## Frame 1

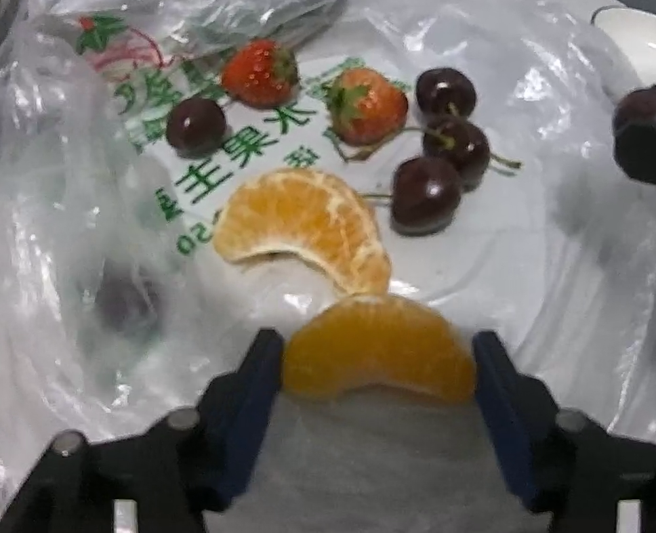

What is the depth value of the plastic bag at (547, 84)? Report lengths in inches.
6.3 inches.
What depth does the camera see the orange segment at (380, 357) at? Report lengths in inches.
4.4 inches.
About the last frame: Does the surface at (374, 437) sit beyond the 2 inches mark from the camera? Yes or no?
Yes.
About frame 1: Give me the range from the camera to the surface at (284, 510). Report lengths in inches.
4.1 inches.
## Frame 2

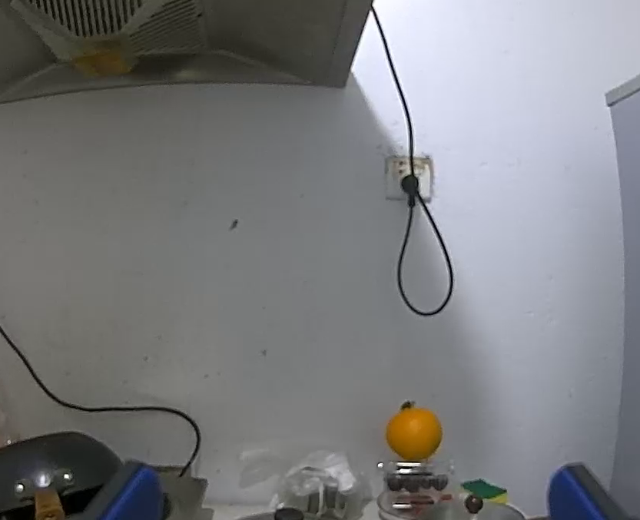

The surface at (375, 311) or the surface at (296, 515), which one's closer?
The surface at (296, 515).
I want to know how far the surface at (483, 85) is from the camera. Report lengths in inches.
37.8 inches.
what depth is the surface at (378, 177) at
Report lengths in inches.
35.9 inches.
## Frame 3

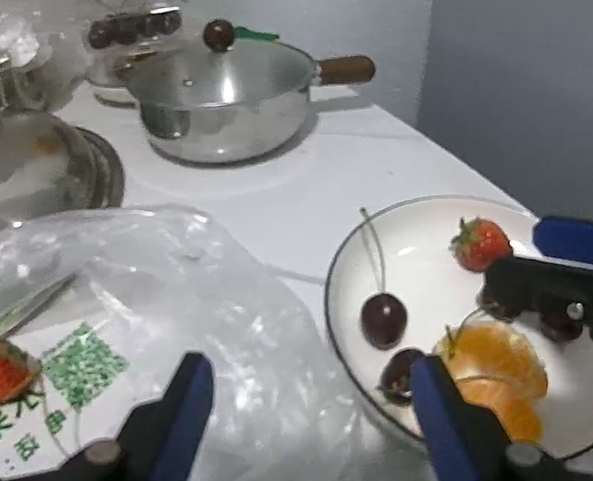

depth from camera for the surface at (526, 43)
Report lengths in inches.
17.4 inches.
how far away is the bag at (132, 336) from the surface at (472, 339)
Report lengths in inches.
7.2 inches.
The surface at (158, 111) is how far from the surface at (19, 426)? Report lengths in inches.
9.8 inches.
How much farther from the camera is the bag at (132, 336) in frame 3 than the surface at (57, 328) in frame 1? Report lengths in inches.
5.3 inches.
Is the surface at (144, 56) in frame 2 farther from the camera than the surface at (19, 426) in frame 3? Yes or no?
Yes.
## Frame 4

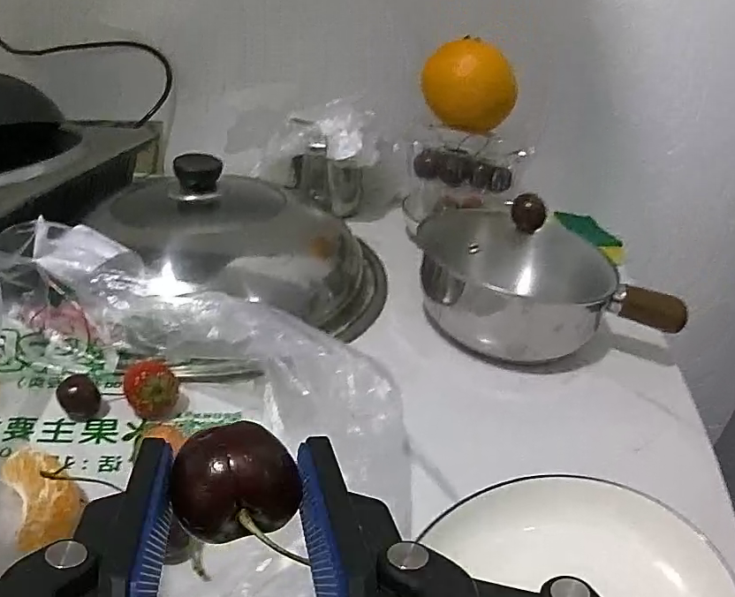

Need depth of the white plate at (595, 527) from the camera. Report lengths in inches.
9.7 inches.
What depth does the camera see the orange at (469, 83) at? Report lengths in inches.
18.4 inches.
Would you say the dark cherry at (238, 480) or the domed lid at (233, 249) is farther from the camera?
The domed lid.
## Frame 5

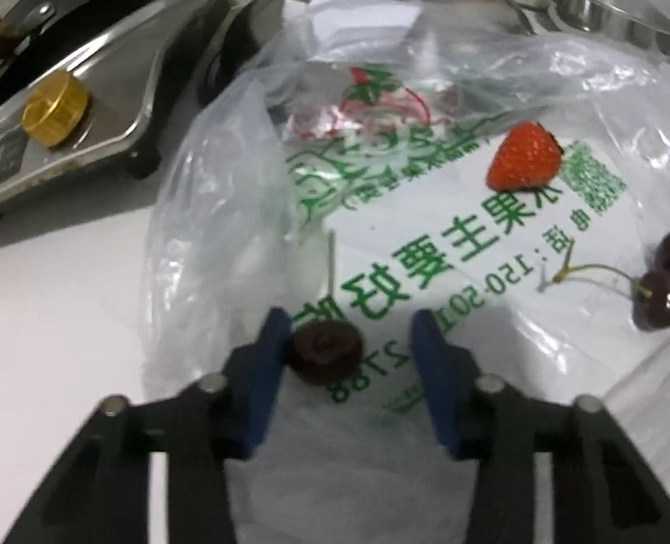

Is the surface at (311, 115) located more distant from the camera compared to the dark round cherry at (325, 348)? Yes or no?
Yes.
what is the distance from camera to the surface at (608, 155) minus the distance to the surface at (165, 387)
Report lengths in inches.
1.1 inches.
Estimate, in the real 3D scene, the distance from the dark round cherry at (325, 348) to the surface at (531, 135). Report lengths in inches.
5.2 inches.
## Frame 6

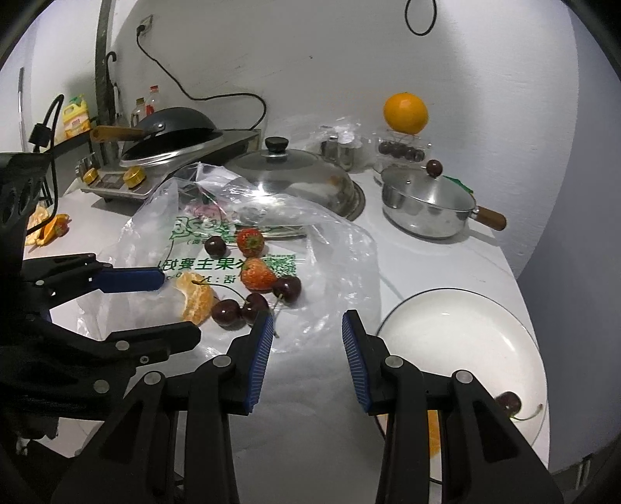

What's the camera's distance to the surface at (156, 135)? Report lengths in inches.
17.2 inches.
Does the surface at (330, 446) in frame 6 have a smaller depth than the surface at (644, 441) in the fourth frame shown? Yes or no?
Yes.
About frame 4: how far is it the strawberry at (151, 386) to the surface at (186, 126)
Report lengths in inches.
19.9 inches.
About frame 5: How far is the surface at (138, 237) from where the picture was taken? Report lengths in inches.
7.0 inches.
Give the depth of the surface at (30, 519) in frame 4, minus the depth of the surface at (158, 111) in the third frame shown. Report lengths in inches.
-5.4 inches.
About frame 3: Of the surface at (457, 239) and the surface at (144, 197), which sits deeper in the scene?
The surface at (144, 197).
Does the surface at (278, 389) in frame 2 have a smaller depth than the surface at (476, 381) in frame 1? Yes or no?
No.
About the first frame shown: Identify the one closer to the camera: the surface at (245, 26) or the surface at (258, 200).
The surface at (258, 200).
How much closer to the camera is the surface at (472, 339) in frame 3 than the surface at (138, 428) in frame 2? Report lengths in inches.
23.6 inches.
